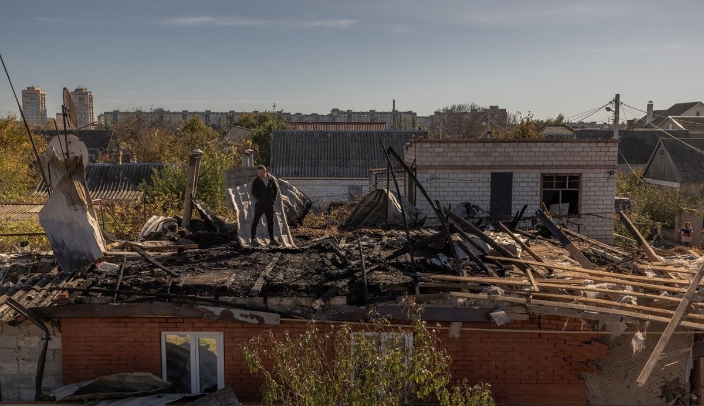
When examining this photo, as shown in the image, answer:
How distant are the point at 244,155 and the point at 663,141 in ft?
104

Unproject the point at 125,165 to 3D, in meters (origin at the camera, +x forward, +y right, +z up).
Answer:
(30.94, -11.51, 1.92)

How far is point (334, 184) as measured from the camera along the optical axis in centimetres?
3019

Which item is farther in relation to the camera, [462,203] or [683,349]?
[462,203]

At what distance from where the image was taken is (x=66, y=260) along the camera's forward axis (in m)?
8.36

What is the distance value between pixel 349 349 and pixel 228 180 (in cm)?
885

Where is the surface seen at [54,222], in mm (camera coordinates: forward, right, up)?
(8492, -4147, -266)

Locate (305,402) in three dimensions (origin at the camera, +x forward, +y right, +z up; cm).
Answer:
(505, -39, -165)

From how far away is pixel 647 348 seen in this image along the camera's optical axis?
725cm

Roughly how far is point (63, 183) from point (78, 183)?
20 cm

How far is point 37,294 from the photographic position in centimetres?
729

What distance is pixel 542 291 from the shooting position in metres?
7.28

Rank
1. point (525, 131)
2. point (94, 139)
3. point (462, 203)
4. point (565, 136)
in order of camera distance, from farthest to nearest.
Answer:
1. point (94, 139)
2. point (565, 136)
3. point (525, 131)
4. point (462, 203)

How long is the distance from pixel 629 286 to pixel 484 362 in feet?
6.40

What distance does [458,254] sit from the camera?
841cm

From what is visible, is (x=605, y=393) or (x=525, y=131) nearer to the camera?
(x=605, y=393)

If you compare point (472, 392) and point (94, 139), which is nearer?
point (472, 392)

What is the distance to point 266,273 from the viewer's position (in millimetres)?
8102

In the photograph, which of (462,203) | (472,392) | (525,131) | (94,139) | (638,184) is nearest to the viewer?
(472,392)

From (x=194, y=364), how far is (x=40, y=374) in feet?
6.11

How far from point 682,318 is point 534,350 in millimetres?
1797

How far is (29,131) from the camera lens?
8477 mm

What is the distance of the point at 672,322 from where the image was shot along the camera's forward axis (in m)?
5.75
